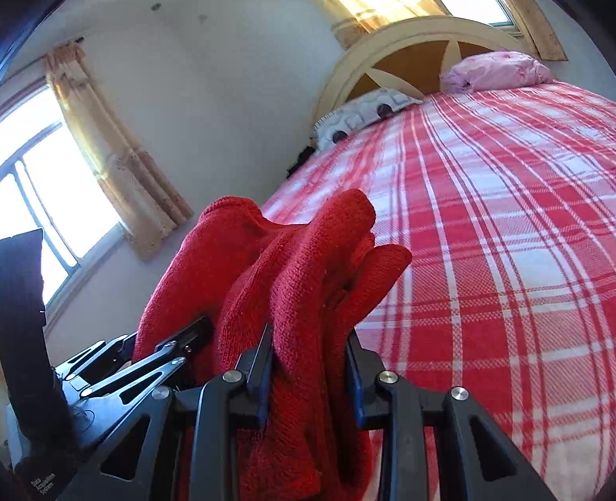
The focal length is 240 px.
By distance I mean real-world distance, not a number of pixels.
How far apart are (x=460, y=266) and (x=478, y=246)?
0.031m

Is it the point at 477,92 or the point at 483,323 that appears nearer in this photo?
the point at 483,323

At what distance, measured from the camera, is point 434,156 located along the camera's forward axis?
1.300ft

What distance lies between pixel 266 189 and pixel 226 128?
625 millimetres

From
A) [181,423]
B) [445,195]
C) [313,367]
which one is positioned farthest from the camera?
[445,195]

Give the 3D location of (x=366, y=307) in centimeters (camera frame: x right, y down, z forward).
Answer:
(2.7, 2.6, 10.9)

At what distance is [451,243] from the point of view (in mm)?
211

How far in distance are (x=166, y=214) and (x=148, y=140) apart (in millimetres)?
587

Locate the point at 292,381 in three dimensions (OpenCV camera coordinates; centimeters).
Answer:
(-0.6, 4.9, 8.2)

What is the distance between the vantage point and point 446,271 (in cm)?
19.1

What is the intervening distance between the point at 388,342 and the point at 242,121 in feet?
7.034

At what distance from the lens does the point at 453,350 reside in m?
0.134

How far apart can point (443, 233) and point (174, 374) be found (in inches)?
10.23

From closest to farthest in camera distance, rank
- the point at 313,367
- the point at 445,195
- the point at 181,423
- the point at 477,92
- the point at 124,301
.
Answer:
the point at 181,423, the point at 313,367, the point at 445,195, the point at 477,92, the point at 124,301

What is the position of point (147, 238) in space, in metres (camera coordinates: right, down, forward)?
(-0.877, -0.081, 1.119)

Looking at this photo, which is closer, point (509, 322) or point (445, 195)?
point (509, 322)

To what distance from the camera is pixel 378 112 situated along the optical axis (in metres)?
1.024

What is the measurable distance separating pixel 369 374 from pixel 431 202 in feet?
0.871

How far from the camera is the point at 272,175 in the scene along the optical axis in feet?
6.592

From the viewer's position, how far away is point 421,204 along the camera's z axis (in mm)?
288

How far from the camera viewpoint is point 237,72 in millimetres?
1542

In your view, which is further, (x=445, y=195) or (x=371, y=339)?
(x=445, y=195)

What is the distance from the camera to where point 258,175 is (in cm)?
187.6
